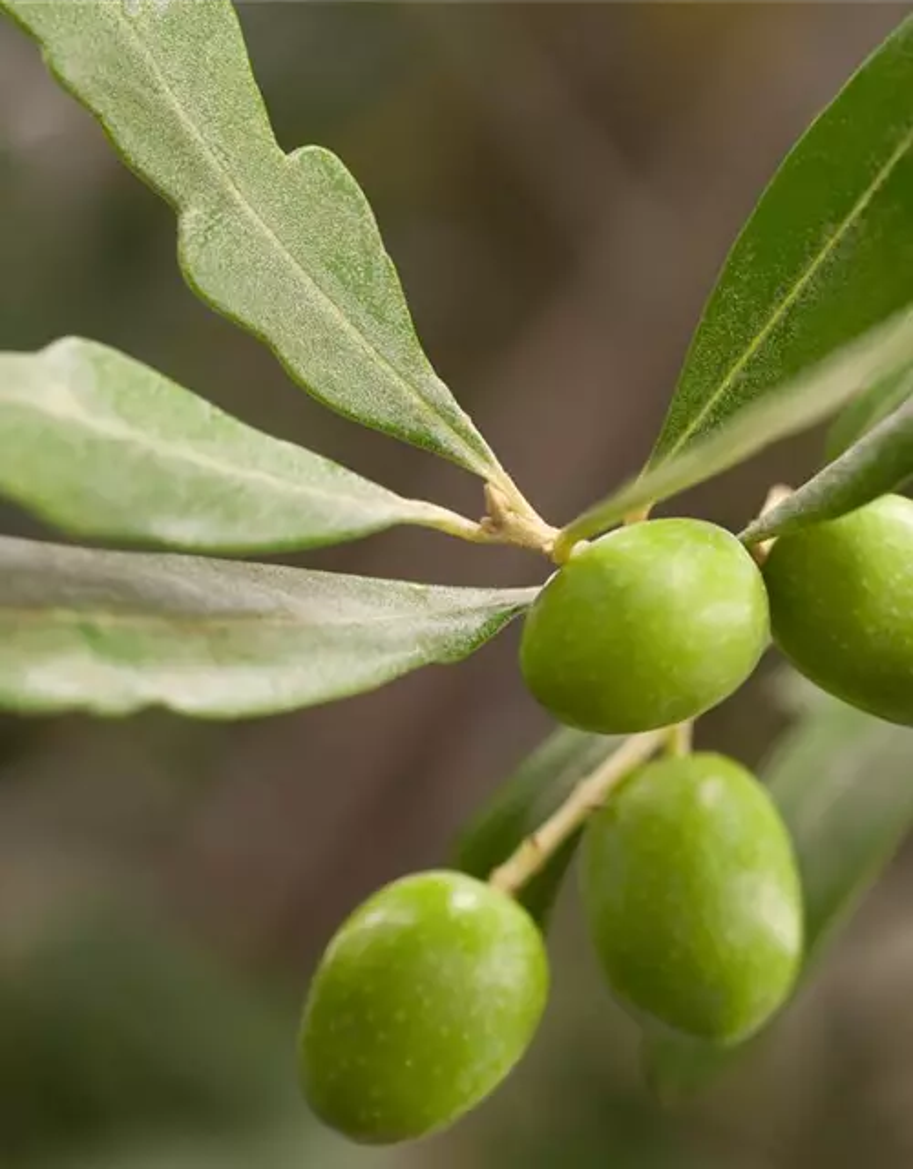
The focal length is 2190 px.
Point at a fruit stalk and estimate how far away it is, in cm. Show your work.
Location: (574, 811)
Edges: (495, 888), (665, 729)
Span in pixels = sqrt((665 - 495)^2 + (888 - 729)^2) = 233 px
True span ≈ 1.8 cm
Depth = focal length * true span / span in pixels = 2190 * 1.8 / 233 = 16.9 cm
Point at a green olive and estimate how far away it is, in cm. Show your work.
Location: (692, 897)
Edges: (671, 758), (718, 1040)
Span in pixels = sqrt((718 - 671)^2 + (1040 - 758)^2) = 286 px
True span ≈ 2.1 cm
Depth = focal length * true span / span in pixels = 2190 * 2.1 / 286 = 16.1 cm
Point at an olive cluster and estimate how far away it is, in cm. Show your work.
Location: (645, 842)
Edges: (360, 1138), (886, 497)
Span in pixels = sqrt((886 - 360)^2 + (1138 - 497)^2) = 829 px
True span ≈ 5.8 cm
Depth = focal length * true span / span in pixels = 2190 * 5.8 / 829 = 15.3 cm
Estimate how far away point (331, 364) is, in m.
0.15
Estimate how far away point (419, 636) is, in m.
0.14
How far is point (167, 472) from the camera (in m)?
0.13
